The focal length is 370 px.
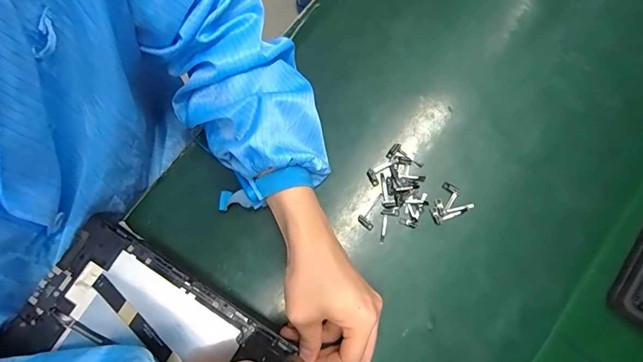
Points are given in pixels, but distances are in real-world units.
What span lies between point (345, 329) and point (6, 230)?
10.70 inches

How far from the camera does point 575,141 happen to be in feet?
1.259

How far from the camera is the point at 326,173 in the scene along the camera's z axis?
1.185 ft

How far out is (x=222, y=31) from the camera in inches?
12.82

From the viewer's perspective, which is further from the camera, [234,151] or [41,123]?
[234,151]

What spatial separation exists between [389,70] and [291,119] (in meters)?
0.144

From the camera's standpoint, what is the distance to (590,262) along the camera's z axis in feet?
1.173

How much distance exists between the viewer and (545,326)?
1.143 ft

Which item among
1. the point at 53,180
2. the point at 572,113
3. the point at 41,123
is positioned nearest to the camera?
the point at 41,123

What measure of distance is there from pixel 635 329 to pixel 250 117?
40.7 cm

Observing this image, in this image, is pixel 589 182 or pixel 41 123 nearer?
pixel 41 123

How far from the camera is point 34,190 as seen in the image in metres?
0.249

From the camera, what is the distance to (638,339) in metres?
0.348

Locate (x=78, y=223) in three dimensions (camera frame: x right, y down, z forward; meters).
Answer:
(-0.217, 0.038, 0.331)

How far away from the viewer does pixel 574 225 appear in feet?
1.184

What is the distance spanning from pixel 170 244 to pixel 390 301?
22.6cm

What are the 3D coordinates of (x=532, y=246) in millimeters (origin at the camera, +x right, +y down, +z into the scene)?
(204, 63, 360)

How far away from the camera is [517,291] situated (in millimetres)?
354

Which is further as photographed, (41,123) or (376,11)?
(376,11)

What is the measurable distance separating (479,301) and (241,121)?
27.7 cm

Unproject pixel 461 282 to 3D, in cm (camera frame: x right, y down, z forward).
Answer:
(13.5, 9.8, 35.8)

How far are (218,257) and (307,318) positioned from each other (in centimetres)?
12.3

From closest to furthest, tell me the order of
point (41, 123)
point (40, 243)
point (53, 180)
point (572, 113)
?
point (41, 123) < point (53, 180) < point (40, 243) < point (572, 113)
